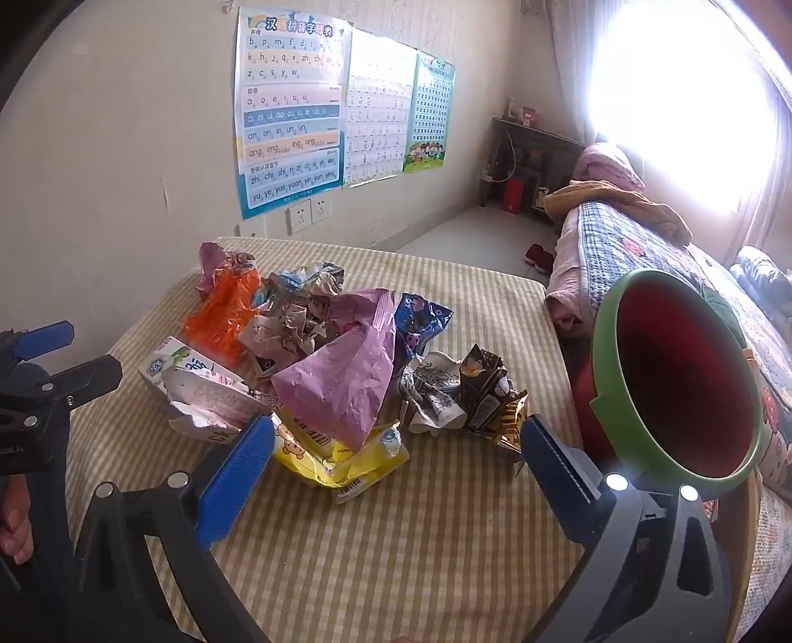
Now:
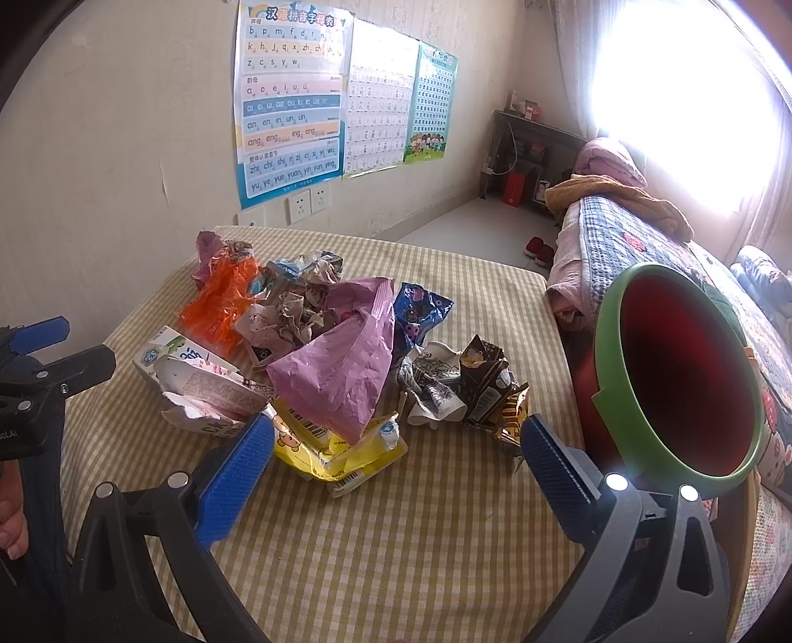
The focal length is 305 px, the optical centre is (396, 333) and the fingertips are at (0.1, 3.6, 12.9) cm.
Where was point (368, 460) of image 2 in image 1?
[371, 467]
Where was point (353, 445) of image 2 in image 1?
[356, 452]
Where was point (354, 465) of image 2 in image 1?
[357, 471]
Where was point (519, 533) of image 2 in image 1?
[520, 537]
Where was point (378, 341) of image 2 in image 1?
[380, 351]
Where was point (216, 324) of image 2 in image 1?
[220, 335]
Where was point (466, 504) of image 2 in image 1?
[466, 509]
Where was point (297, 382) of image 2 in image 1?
[301, 392]
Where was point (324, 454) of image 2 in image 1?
[328, 462]
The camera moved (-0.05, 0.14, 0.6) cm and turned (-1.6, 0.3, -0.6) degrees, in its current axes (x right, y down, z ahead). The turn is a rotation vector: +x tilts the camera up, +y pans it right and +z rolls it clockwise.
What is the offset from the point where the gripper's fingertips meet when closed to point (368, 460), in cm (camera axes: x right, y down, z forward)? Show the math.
In image 1: (371, 467)
Lens distortion: small
Corrected for the turn = (371, 467) rotated by (1.6, -0.3, 0.6) degrees = (368, 457)
Parallax in y = 457 - 460 = -3 px, too small to triangulate
Depth ≈ 17.6 cm
Right of the camera ≈ -1.7 cm
Down from the camera ≈ 7.8 cm
From the fingertips = (right, down, depth) - fingertips = (-1.7, 7.8, 17.6) - (0.1, 3.6, 12.9) = (-1.8, 4.2, 4.7) cm
Between the fingers? no
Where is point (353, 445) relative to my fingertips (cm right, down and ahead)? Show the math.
In image 1: (356, 452)
Lens distortion: small
Corrected for the turn = (356, 452) rotated by (1.6, -0.3, 0.6) degrees = (354, 442)
Parallax in y = 442 - 445 = -3 px, too small to triangulate
Depth ≈ 19.2 cm
Right of the camera ≈ -2.9 cm
Down from the camera ≈ 7.4 cm
From the fingertips = (right, down, depth) - fingertips = (-2.9, 7.4, 19.2) - (0.1, 3.6, 12.9) = (-3.0, 3.8, 6.3) cm
Between the fingers? no
